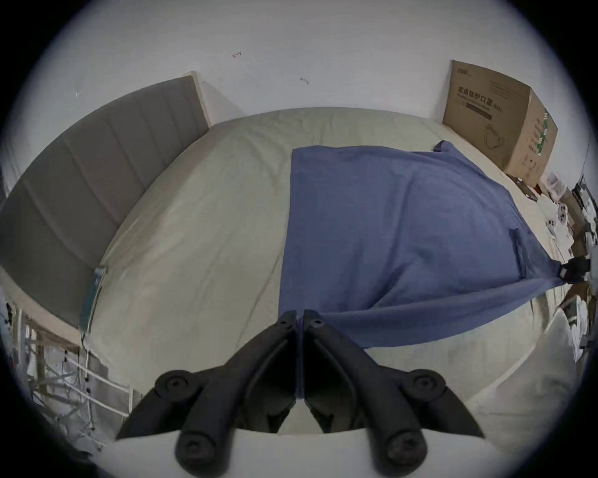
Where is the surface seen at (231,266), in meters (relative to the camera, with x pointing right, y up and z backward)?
(-0.092, -0.037, -0.228)

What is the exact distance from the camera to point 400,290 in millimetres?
169

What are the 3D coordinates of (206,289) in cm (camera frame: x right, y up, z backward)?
(-12.2, -6.6, -20.9)

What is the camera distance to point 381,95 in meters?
0.708

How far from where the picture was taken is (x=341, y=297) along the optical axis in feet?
0.576

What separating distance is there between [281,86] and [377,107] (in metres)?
0.554

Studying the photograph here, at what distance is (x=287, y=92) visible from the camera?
0.738 meters

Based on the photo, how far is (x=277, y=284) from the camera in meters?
0.206

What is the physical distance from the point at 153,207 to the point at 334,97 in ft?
3.229

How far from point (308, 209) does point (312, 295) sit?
141 mm

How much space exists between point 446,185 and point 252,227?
40.4 centimetres

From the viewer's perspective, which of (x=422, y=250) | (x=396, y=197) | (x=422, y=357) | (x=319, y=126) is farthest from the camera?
(x=319, y=126)

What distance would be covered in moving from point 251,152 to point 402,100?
38.38 inches

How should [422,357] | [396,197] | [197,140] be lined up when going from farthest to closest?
[197,140] → [396,197] → [422,357]

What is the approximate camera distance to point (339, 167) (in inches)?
13.38

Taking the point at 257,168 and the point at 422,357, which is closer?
the point at 422,357

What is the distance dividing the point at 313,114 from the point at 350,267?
781 millimetres

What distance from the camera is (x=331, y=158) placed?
364 millimetres

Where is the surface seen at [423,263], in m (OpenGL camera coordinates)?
(0.156, -0.030, -0.187)

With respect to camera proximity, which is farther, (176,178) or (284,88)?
(284,88)

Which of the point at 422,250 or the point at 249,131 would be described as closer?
the point at 422,250

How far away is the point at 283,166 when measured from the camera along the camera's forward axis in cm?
37.6

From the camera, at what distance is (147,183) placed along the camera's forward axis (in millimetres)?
440
